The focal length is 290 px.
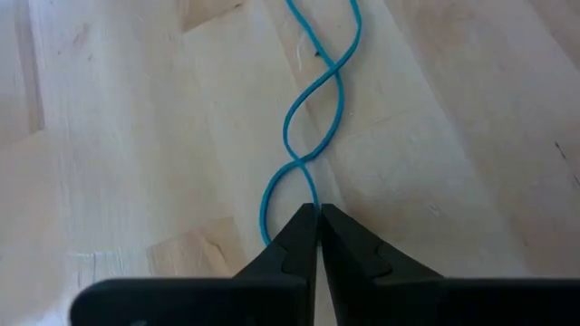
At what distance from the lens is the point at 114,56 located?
148 mm

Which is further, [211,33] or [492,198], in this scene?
[211,33]

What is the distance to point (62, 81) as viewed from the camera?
0.154 meters

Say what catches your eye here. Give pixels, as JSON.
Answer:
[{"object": "blue rubber band", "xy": [312, 118]}]

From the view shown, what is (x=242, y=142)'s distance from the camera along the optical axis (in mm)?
123

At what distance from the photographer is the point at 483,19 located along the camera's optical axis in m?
0.108

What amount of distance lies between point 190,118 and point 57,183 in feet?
0.253

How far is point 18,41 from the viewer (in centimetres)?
16.7

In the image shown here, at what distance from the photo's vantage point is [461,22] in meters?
0.110

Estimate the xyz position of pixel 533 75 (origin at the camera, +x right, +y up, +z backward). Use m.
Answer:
(0.084, 0.031, -0.101)

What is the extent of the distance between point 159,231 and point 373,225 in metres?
0.089

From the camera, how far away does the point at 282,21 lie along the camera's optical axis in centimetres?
12.8

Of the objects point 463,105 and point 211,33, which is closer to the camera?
point 463,105

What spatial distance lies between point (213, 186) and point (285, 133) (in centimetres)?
3.7

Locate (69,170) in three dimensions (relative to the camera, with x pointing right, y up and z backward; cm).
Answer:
(-10.9, -0.2, -14.2)

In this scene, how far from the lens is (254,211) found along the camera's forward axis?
0.117 metres

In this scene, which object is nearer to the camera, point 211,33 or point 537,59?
point 537,59

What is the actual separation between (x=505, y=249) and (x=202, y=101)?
12.8cm
